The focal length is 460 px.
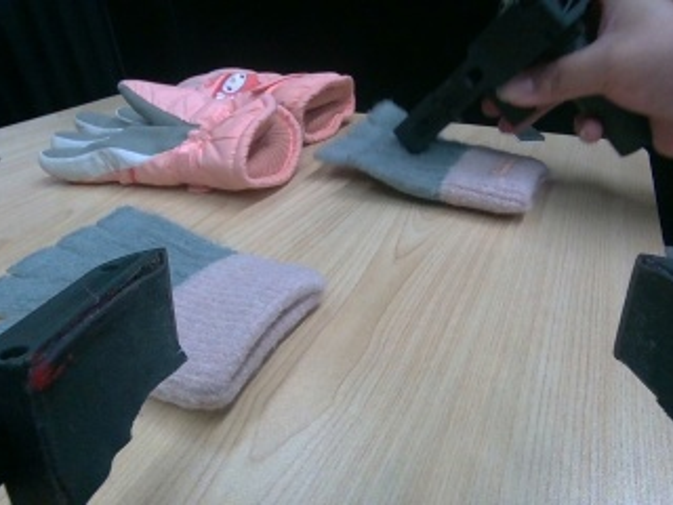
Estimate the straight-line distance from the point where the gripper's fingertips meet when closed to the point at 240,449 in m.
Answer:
0.081

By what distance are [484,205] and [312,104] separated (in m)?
0.178

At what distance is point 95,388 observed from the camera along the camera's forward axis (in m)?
0.071

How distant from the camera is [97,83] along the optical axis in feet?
3.343

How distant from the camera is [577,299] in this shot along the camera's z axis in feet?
0.666

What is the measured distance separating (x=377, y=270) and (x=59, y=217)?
21.5 centimetres

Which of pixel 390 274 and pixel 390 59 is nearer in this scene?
pixel 390 274

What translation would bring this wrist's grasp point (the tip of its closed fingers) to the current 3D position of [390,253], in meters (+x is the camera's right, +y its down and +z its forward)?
(0.015, -0.006, 0.132)

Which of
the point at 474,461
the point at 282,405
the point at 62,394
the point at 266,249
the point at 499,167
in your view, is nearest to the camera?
the point at 62,394

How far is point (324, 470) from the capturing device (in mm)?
140

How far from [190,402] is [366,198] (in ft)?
0.608

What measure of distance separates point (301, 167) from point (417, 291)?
0.175 m

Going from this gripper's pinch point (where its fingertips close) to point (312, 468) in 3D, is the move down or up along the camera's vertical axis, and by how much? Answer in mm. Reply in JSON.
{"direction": "down", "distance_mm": 60}

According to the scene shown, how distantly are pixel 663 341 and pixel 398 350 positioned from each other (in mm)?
111

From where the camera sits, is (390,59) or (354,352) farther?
(390,59)

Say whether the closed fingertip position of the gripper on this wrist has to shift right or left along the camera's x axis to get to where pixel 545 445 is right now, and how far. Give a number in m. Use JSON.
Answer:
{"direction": "right", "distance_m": 0.052}

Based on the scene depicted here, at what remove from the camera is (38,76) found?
1067mm

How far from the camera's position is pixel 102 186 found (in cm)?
34.2

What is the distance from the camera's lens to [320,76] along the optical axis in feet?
1.321

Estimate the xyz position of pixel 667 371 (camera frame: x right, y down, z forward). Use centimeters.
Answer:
(5.9, 2.1, 7.9)

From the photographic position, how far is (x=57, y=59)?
1.031 metres

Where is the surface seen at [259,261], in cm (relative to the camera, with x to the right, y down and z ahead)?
(-3.5, 0.4, 21.0)

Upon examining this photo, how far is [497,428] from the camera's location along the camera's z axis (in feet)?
0.488

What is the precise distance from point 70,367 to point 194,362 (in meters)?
0.096

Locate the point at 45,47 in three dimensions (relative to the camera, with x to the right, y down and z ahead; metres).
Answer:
(-0.649, -0.458, 1.029)

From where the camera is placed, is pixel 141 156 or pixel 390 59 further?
pixel 390 59

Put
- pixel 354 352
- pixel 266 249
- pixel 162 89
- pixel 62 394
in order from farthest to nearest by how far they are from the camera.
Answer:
pixel 162 89 → pixel 266 249 → pixel 354 352 → pixel 62 394
